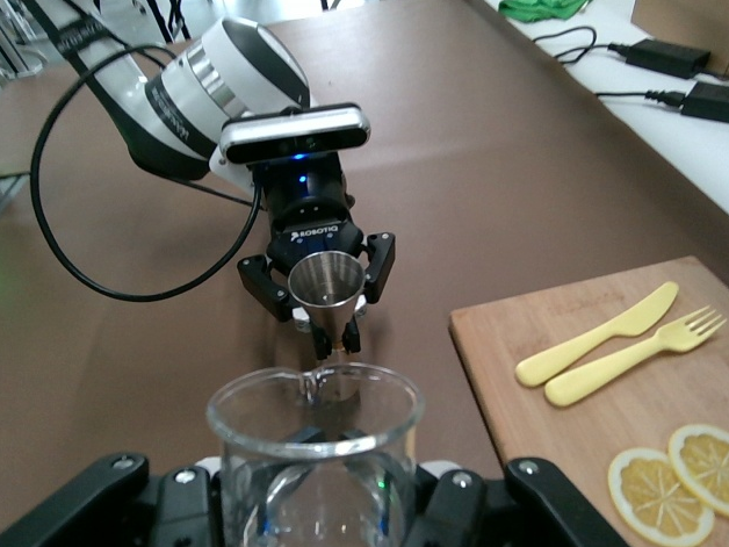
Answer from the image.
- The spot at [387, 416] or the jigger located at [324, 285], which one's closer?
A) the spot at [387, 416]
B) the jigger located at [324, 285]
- A
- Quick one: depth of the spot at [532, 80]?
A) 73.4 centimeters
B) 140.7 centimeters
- A
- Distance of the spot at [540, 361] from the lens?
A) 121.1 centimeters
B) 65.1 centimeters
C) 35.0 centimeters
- C
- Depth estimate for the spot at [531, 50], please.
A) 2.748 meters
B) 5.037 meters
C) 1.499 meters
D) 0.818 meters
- D
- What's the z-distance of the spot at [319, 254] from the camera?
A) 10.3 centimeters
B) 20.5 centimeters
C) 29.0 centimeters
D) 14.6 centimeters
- C
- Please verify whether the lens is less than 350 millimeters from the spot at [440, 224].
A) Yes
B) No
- B
